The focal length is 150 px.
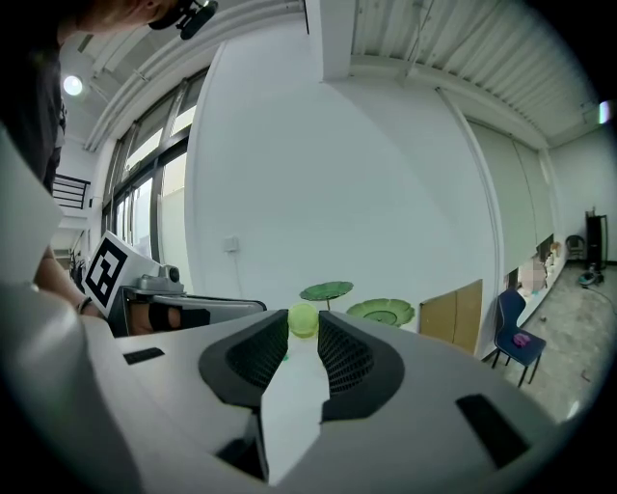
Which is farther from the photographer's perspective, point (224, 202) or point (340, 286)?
point (224, 202)

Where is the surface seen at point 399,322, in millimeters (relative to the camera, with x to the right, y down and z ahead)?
(254, 220, 320)

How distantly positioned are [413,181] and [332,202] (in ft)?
1.765

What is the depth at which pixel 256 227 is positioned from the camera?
83.6 centimetres

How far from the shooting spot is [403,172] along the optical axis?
75.0 cm

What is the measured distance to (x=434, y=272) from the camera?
2.359 ft

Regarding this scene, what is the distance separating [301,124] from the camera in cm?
81.7

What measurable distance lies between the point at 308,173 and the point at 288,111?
1.757 ft

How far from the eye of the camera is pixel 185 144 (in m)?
1.277

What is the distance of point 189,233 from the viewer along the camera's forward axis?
0.869m

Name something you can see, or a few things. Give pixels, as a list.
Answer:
- small yellow-green ball (303, 318)

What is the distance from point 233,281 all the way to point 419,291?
115.4cm

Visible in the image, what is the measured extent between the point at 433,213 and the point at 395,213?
277mm

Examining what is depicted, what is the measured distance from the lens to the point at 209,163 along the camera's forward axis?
88.4cm

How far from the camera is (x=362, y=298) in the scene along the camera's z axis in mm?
766

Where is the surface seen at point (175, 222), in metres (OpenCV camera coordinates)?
(-1.436, -0.203, 1.313)

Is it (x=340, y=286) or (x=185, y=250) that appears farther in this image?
(x=185, y=250)

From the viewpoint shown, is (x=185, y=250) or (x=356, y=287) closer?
(x=356, y=287)
